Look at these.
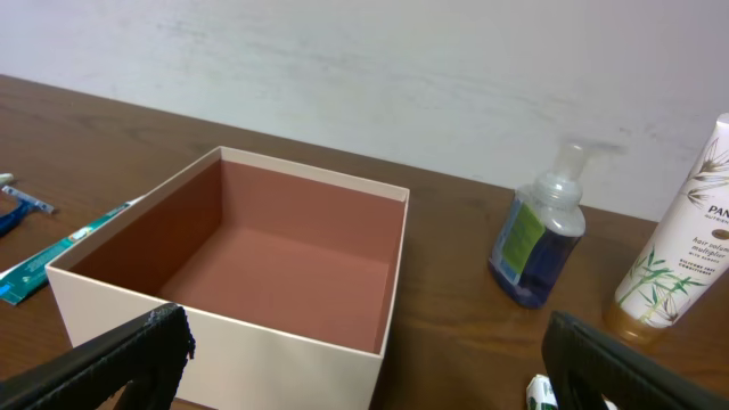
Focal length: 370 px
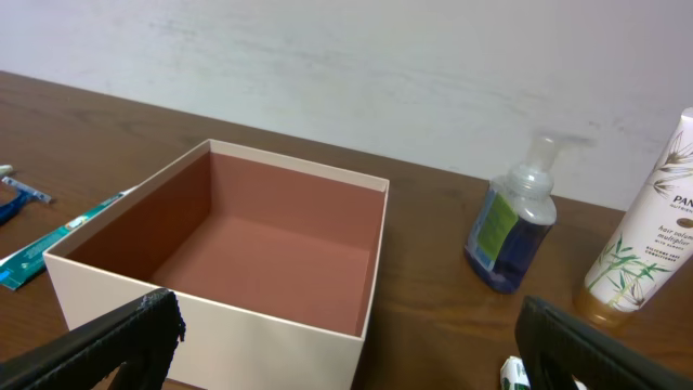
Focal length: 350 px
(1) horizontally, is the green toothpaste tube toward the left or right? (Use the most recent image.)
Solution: Left
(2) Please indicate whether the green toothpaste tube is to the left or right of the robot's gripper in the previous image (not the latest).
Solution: Left
